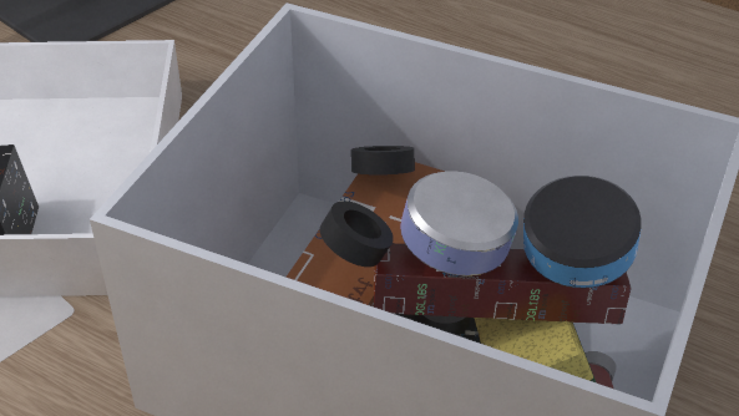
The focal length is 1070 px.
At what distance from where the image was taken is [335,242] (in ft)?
2.548

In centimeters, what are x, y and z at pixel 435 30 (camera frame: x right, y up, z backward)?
(8.0, 21.5, -129.5)

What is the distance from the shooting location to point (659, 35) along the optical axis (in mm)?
1291

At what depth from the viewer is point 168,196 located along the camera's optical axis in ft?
2.687

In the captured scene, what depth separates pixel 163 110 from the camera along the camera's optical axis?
1066mm

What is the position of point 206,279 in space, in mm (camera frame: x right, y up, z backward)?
(-111, -49, -724)

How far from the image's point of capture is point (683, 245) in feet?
3.007

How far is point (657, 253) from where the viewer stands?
3.064 feet

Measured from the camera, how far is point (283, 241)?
1.028 meters

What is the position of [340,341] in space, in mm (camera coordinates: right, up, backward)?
(-19, -89, -706)

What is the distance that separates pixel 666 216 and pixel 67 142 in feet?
2.036

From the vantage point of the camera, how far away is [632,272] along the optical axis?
960 millimetres

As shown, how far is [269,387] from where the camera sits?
0.779 meters
